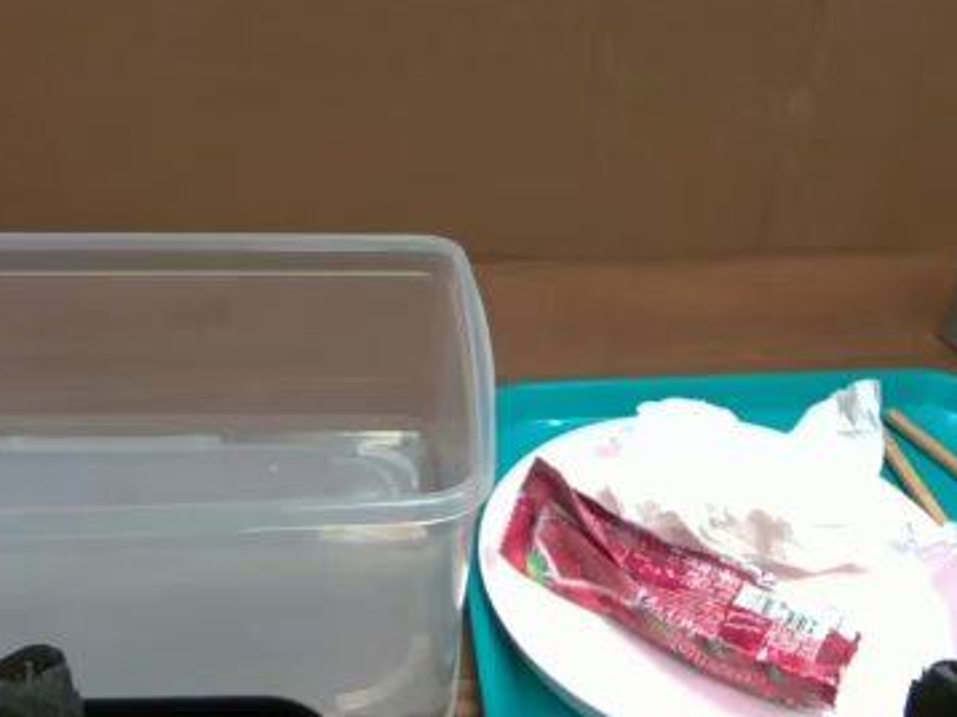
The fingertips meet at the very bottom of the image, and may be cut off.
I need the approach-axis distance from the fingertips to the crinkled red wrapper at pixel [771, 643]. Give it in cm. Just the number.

16.2

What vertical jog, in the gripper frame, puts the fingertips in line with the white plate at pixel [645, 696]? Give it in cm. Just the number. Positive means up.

-15.3

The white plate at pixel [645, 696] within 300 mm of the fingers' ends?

Yes

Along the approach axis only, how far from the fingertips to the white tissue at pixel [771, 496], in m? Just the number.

0.236

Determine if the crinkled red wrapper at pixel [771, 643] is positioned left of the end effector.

No

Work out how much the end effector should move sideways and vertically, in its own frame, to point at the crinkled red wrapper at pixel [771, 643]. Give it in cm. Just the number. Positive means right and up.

(9.6, -14.2)

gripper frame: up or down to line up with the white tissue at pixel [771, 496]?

down

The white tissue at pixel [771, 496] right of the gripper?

Yes

